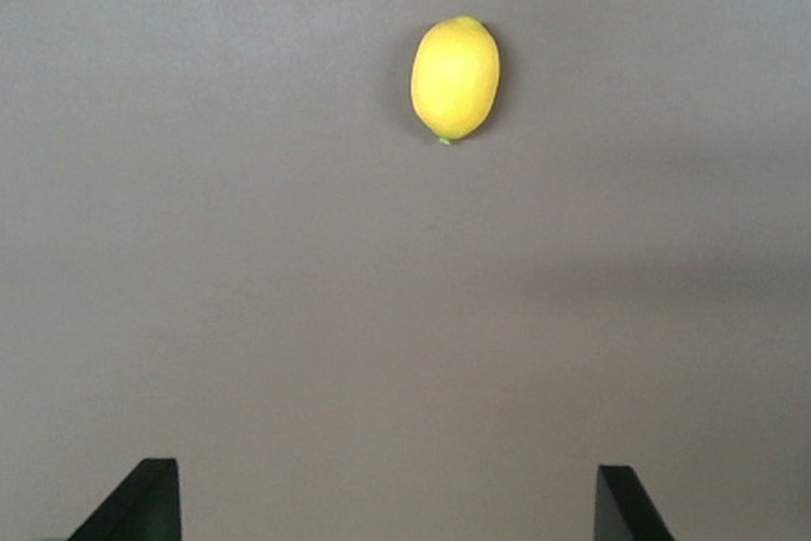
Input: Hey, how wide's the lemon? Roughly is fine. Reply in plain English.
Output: Somewhere near 0.06 m.
